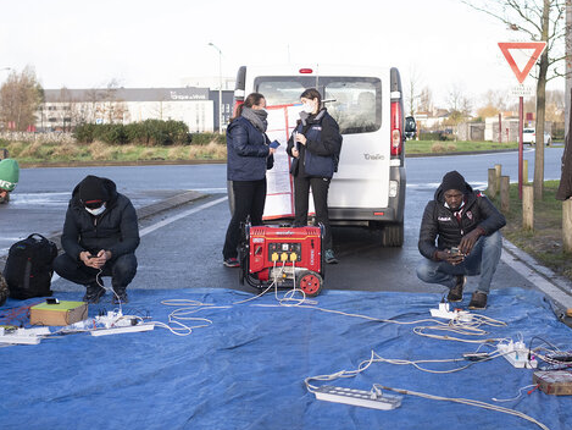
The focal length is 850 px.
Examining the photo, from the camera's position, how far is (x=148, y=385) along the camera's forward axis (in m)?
5.39

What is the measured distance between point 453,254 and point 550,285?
7.07 feet

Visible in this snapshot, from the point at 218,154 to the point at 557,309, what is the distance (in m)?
38.9

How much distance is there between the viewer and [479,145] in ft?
198

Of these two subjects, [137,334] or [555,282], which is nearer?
[137,334]

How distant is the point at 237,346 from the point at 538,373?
2.24 meters

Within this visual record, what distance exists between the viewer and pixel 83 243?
27.3 ft

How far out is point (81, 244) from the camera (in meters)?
8.35

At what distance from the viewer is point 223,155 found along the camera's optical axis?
4540 cm

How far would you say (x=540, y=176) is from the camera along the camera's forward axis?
700 inches

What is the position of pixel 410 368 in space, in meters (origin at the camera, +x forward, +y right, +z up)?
(5.74, 0.84, -1.04)

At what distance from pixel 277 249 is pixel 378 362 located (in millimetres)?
2801

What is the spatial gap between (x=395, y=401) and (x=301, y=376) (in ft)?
2.83

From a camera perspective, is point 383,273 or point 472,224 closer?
point 472,224

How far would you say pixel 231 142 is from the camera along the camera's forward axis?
33.9 feet

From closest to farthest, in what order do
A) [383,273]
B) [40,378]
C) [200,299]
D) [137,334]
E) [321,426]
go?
[321,426] → [40,378] → [137,334] → [200,299] → [383,273]

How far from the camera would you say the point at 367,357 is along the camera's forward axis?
6040 millimetres

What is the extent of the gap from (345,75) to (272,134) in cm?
129

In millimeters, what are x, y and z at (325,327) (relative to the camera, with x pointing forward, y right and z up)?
(7012, 323, -933)

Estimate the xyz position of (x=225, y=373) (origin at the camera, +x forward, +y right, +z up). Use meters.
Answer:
(5.65, -0.41, -1.05)

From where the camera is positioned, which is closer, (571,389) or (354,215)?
(571,389)

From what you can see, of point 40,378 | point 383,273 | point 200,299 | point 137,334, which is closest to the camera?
point 40,378

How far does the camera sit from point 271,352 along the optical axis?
621cm
